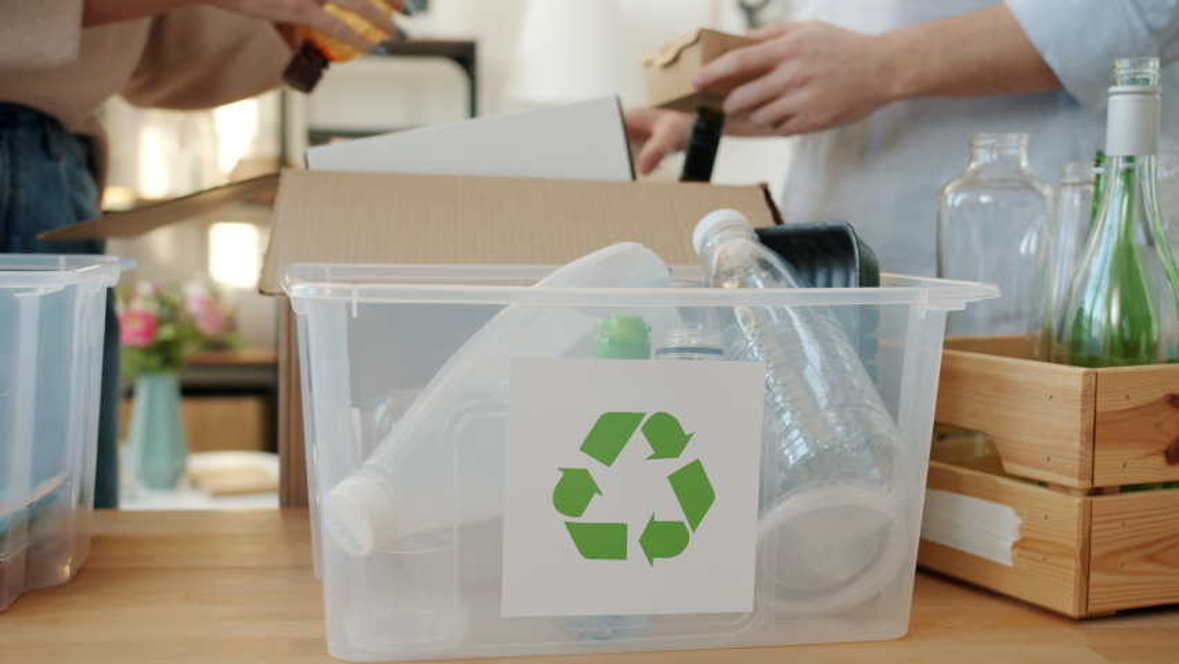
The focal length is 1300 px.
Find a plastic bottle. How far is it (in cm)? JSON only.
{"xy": [811, 437], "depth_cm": 70.5}
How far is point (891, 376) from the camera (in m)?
0.73
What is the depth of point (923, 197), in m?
1.14
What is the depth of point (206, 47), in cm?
115.7
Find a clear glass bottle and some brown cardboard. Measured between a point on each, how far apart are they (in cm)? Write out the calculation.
Clear glass bottle: at (1001, 242), depth ~ 93.4 cm
Brown cardboard: at (433, 237), depth ~ 91.0 cm
Gap across the image ~ 40.4 cm
Depth gap = 93.4 - 91.0 = 2.4 cm
Total distance = sqrt(gap across the image**2 + depth gap**2) = sqrt(40.4**2 + 2.4**2) = 40.5 cm
